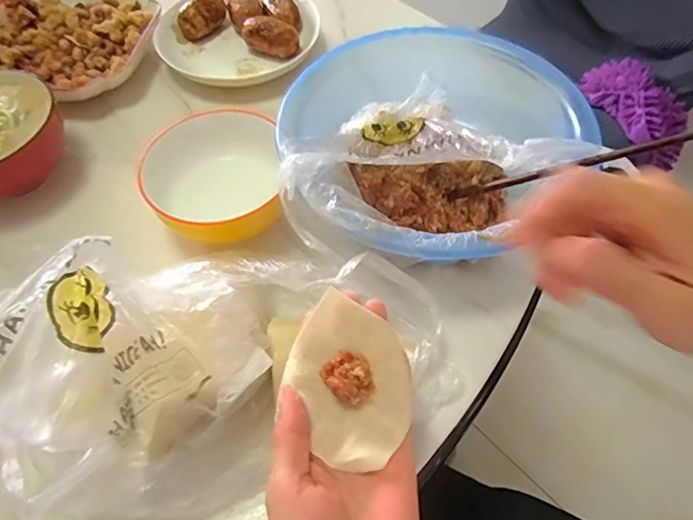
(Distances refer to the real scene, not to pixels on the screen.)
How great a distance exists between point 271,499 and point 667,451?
115.7cm

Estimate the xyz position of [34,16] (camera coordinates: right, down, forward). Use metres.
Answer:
(-0.339, -0.265, 0.552)

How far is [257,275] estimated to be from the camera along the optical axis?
34.4 centimetres

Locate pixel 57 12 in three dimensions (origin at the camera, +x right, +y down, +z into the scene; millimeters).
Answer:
(-309, -265, 545)

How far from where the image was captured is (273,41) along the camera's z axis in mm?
543

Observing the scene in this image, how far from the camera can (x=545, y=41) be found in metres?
1.167

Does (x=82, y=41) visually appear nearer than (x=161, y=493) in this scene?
No

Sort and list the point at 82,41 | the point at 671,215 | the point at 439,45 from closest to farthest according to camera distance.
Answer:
the point at 671,215 < the point at 439,45 < the point at 82,41

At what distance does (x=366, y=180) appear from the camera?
42.1 centimetres

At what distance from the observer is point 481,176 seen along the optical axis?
0.426 m

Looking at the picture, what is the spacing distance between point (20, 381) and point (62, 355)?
0.87 inches

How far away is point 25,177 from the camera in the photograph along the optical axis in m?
0.430

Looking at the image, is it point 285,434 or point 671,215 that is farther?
point 285,434

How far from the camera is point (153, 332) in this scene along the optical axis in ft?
0.936

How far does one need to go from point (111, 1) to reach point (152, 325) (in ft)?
1.482

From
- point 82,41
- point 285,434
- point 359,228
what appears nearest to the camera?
point 285,434

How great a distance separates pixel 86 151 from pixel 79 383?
30.2 centimetres

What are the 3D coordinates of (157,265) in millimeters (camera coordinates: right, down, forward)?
(-158, 5, 426)

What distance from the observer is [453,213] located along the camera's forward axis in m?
0.435

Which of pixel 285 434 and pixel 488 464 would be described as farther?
pixel 488 464

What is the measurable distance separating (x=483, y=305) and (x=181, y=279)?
0.742 feet

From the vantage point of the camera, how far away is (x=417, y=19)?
608 mm

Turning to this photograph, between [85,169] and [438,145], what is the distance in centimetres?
33.4
